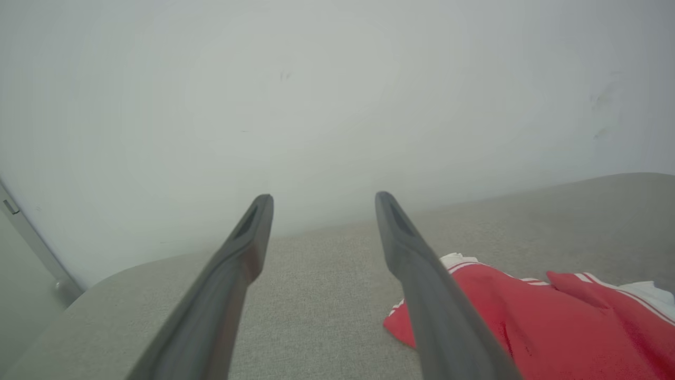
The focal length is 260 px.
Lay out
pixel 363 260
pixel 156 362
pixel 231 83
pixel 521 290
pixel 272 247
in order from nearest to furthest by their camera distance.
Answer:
1. pixel 156 362
2. pixel 521 290
3. pixel 363 260
4. pixel 272 247
5. pixel 231 83

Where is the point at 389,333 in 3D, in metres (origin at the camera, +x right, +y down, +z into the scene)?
(0.055, 0.148, 0.249)

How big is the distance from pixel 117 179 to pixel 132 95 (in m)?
0.191

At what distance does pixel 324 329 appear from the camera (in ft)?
0.871

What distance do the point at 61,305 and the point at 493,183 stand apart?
1113mm

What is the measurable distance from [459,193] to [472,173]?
59 millimetres

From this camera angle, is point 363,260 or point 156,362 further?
point 363,260

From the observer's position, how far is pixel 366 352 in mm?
236

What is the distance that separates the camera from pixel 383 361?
22.7 cm

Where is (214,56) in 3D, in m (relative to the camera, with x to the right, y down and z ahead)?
(-0.222, -0.235, 0.475)

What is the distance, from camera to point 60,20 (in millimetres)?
422

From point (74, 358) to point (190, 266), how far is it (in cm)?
16.7

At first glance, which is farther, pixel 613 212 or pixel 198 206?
pixel 198 206

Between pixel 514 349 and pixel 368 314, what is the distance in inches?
5.23

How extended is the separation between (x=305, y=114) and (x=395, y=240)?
0.487 metres

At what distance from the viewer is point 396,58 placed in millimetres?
507

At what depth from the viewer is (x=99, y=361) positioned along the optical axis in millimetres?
270

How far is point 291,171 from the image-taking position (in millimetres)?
578

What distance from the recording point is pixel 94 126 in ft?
1.639

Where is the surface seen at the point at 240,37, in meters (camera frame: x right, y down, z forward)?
(-0.170, -0.266, 0.468)

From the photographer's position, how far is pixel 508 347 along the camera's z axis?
19.4cm

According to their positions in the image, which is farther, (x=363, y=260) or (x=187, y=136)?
(x=187, y=136)

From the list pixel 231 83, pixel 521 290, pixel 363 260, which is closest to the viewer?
pixel 521 290
